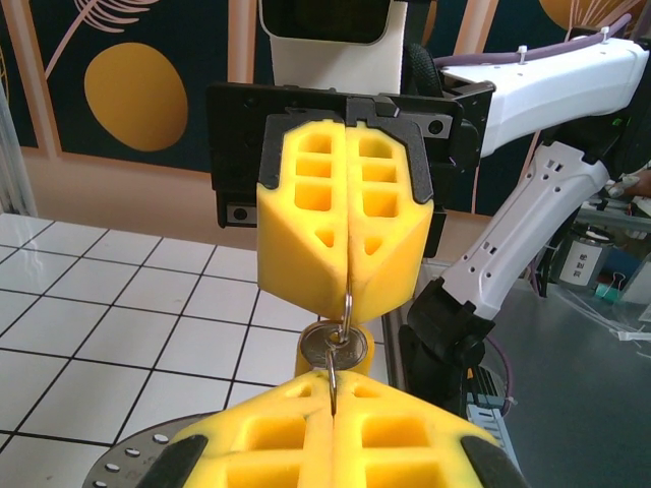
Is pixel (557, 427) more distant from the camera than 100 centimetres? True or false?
False
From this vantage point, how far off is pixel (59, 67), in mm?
Approximately 664 millimetres
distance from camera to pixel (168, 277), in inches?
Approximately 25.5 inches
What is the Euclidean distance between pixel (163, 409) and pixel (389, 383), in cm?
Approximately 27.8 centimetres
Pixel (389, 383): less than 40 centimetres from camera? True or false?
False
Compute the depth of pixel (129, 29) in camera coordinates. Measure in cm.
Approximately 62.9 centimetres
